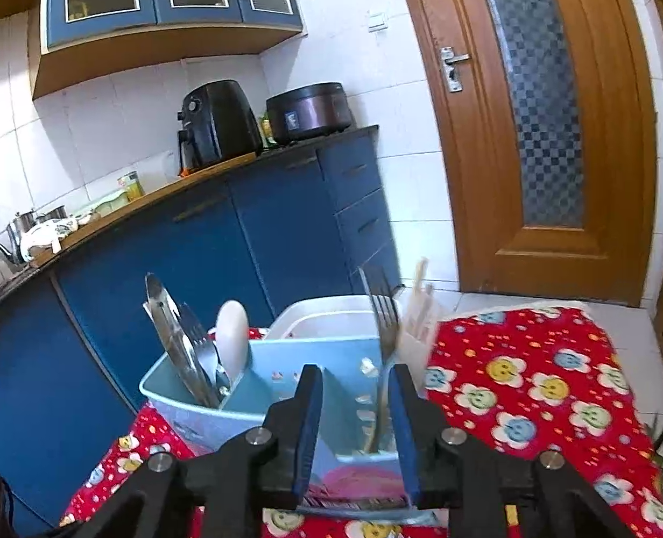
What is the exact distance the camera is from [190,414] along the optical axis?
0.571 feet

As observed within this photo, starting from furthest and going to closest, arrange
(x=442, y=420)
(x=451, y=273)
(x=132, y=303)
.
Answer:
(x=451, y=273), (x=132, y=303), (x=442, y=420)

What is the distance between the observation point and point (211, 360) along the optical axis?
23.2cm

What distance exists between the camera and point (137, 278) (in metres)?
0.595

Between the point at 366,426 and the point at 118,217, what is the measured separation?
22.74 inches

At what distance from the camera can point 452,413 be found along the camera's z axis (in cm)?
27.0

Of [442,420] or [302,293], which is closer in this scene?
[442,420]

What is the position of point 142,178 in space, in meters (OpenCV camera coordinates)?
(-0.682, -0.334, 1.023)

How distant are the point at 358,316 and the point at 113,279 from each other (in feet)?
1.659

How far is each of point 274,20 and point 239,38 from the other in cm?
16.1

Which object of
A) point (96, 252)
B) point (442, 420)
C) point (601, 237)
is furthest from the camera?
point (601, 237)

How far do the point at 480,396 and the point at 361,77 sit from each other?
1.323 m

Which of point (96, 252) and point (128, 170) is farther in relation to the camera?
point (128, 170)

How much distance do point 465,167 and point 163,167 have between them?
3.742 ft

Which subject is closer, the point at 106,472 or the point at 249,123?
the point at 106,472

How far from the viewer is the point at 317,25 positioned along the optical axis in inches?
46.29

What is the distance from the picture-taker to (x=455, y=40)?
92.4cm

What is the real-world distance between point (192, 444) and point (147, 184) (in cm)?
110.0

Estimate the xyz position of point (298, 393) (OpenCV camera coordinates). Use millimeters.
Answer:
(-10, 39, 97)

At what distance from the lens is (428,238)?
142.3 centimetres

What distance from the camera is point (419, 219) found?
140.2 centimetres

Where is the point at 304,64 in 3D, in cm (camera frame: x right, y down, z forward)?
(-13.9, -94.7, 131.3)

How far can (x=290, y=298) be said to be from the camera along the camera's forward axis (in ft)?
3.217
